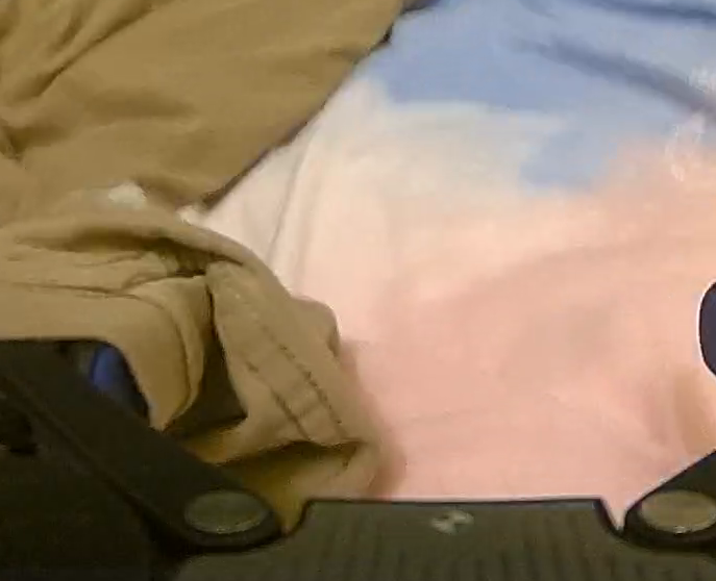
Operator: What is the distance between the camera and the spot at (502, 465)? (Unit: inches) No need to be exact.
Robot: About 7 inches.
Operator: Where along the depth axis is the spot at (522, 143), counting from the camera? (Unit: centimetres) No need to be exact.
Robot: I'd say 26 centimetres.
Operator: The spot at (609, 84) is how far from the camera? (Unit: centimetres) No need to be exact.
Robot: 27 centimetres.
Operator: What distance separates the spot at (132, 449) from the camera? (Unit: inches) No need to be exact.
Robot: About 3 inches from the camera.
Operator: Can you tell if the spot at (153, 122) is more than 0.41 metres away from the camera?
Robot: no
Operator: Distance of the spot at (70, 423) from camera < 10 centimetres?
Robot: yes
